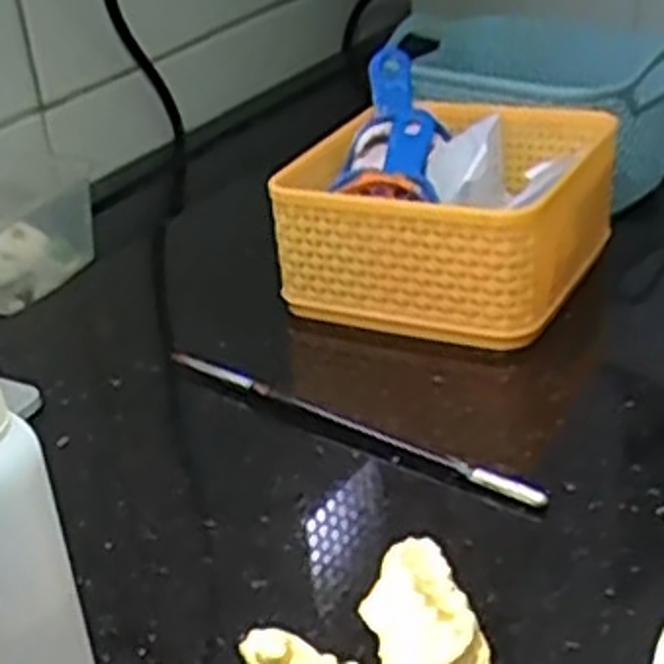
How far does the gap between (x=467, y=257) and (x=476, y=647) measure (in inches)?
8.12

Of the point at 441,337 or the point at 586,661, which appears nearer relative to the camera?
the point at 586,661

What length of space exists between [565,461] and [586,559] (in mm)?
56

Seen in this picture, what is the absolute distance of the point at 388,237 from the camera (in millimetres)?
484

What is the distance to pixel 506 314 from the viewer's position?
47.5 centimetres

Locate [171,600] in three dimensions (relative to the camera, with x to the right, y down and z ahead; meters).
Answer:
(-0.053, 0.090, 0.354)

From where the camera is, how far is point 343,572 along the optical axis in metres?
0.359

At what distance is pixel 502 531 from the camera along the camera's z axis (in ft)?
1.236

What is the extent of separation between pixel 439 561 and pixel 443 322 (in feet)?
0.601

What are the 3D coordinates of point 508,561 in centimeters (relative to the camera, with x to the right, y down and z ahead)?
(5.8, 7.6, 36.1)

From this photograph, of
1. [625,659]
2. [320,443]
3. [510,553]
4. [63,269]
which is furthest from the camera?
[63,269]

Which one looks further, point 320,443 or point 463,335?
point 463,335

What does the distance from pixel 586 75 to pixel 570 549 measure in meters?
0.378

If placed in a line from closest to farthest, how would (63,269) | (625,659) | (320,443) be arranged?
(625,659) < (320,443) < (63,269)

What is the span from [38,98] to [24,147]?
0.033 meters

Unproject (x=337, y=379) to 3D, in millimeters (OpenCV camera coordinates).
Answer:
(2, 22, 496)

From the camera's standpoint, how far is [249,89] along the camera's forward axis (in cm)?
123.6

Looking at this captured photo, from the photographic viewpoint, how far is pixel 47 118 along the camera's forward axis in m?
0.734

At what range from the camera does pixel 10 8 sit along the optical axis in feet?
2.276

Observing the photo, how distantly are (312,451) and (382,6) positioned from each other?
2.104ft

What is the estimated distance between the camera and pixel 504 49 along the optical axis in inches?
28.34

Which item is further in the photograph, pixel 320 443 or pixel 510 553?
pixel 320 443

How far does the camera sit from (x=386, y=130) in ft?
1.868
